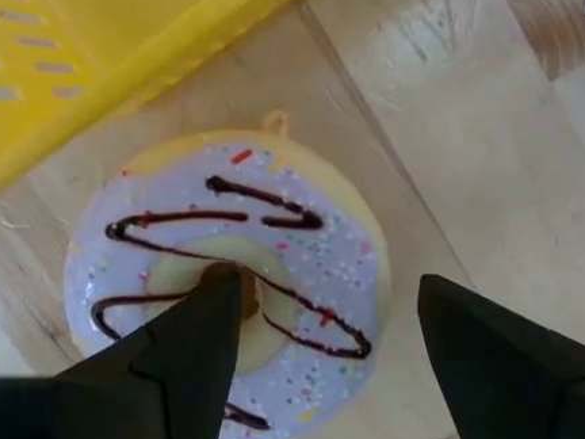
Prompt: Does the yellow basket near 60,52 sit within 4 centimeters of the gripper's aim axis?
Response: no

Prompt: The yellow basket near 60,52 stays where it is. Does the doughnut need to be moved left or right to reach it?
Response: left

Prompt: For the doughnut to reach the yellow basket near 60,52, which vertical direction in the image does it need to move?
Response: up

